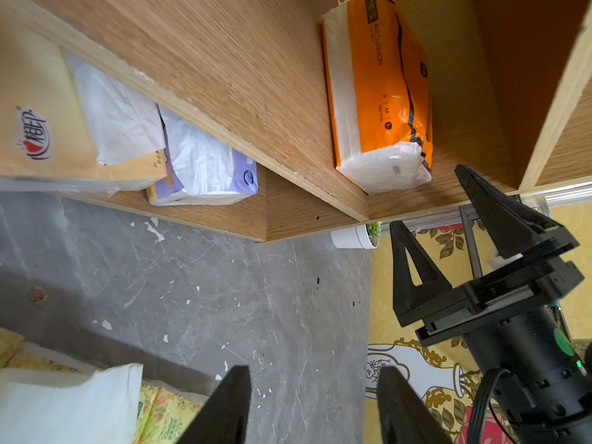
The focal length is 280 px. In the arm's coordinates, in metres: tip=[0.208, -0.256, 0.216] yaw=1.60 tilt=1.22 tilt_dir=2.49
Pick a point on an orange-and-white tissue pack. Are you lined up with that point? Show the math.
Orange-and-white tissue pack: pixel (374, 55)
Spot straight below the gripper: (83, 361)
Offset right in the picture ≈ 0.091 m
Offset up in the picture ≈ 0.227 m
Picture right, in the arm's axes = (cos(yaw), sin(yaw)) = (cos(1.60), sin(1.60)) = (-0.029, 1.000)
Picture up, in the arm's axes = (-sin(yaw), cos(yaw)) = (-1.000, -0.029)
Move = offset right × picture right + offset up × picture up = 0.091 × (-0.029, 1.000) + 0.227 × (-1.000, -0.029) = (-0.230, 0.084) m
New position = tip + move = (0.208, -0.256) + (-0.230, 0.084) = (-0.022, -0.172) m
Distance to move = √((-0.230)² + 0.084²) = 0.245 m
Lined up (within 0.02 m)? 0.245 ≥ 0.02, so no
